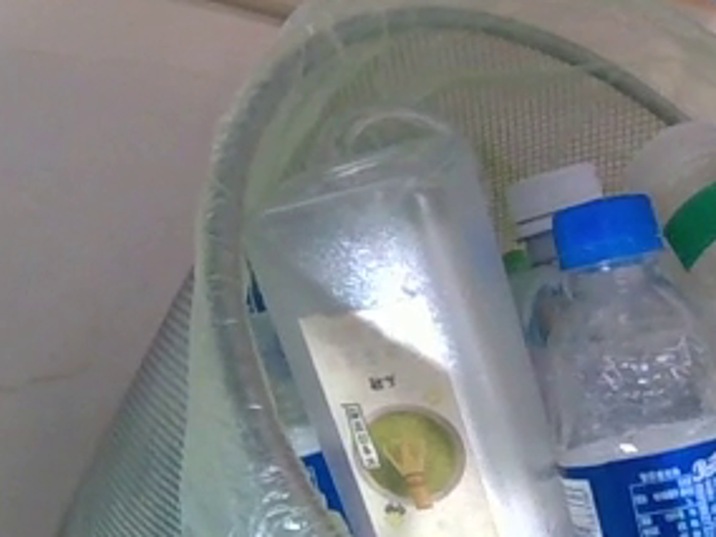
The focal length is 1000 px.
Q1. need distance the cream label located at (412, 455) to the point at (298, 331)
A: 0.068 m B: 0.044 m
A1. B

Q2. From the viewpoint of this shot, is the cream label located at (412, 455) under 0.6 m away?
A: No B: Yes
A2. B

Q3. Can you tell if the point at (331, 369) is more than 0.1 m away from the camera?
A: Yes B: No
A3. A

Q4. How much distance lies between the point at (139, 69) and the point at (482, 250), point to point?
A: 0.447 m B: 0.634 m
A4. A

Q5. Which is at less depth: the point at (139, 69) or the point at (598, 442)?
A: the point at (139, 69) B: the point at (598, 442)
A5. B

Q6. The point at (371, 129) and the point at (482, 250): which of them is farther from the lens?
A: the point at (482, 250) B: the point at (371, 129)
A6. B

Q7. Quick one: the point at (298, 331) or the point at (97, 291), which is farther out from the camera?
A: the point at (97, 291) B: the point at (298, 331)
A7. A

